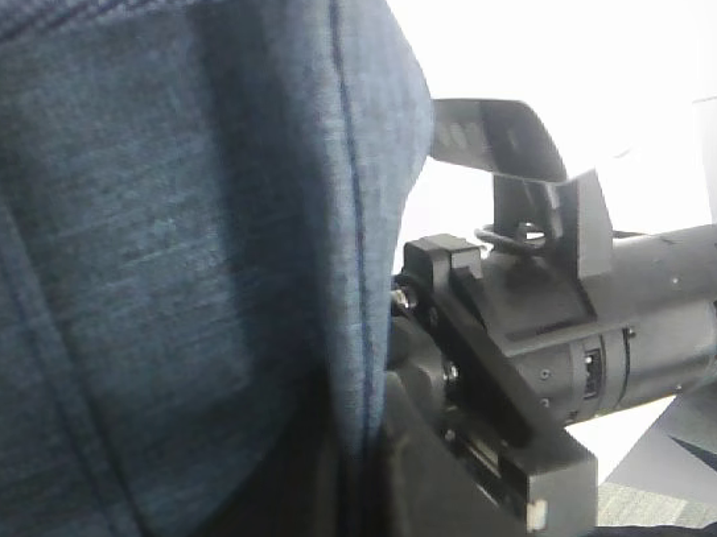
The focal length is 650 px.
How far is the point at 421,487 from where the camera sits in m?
0.081

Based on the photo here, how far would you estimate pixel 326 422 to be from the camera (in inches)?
3.81

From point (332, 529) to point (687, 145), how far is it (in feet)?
2.561

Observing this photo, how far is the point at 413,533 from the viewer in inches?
2.79

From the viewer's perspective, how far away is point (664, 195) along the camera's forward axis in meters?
0.698

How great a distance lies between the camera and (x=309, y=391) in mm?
109

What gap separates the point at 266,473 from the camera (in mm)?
84

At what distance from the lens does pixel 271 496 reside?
0.257ft

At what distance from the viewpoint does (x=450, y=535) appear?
0.071 m

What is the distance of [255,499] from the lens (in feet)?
0.256

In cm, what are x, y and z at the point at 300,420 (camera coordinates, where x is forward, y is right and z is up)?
(9.8, -0.9, -2.3)

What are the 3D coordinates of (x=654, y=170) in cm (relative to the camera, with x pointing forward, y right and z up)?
(68.2, 30.6, 10.2)

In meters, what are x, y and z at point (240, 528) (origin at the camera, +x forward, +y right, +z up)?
(0.072, -0.013, -0.028)
